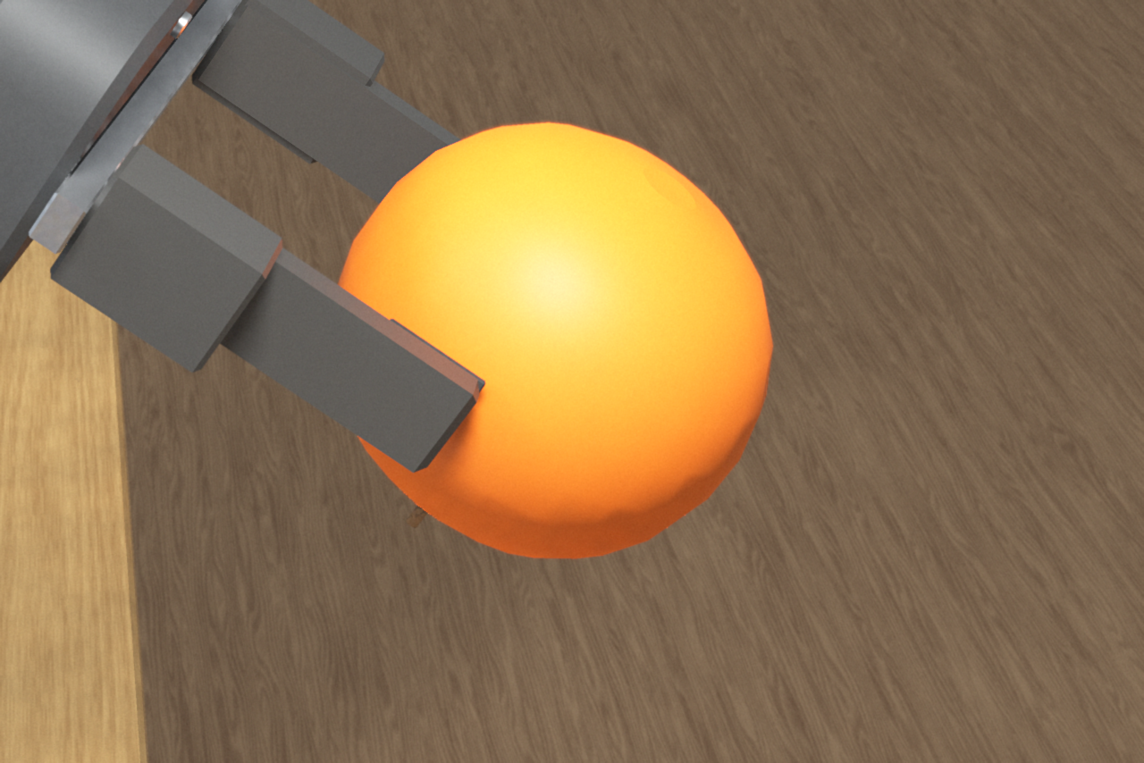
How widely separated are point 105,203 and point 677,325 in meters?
0.102

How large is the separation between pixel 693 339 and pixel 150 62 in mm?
106

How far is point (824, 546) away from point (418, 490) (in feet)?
7.843

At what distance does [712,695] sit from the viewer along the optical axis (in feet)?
8.711

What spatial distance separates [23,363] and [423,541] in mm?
1736

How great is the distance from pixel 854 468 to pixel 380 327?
2.567m

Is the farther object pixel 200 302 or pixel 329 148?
pixel 329 148

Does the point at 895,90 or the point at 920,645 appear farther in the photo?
the point at 895,90

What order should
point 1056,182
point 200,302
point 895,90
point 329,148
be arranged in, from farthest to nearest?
point 895,90
point 1056,182
point 329,148
point 200,302

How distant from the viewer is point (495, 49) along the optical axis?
4192mm

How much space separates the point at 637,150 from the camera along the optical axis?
538mm

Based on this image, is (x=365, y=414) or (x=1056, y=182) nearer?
(x=365, y=414)

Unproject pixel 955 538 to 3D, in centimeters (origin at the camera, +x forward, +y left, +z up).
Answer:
(290.3, -38.1, -15.6)

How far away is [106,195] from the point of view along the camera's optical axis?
0.475m

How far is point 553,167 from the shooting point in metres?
0.517

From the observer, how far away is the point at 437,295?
1.665 feet

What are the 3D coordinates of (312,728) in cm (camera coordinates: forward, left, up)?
(262.0, 23.3, -31.1)

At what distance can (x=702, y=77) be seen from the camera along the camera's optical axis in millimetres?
4075

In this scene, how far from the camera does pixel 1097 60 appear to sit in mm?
4103

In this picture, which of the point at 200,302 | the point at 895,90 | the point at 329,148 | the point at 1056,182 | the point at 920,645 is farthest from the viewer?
the point at 895,90

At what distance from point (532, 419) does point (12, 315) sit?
0.765 metres

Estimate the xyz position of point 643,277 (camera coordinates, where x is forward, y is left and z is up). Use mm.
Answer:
(507, -12, 18)

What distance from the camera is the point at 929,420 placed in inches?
123.30
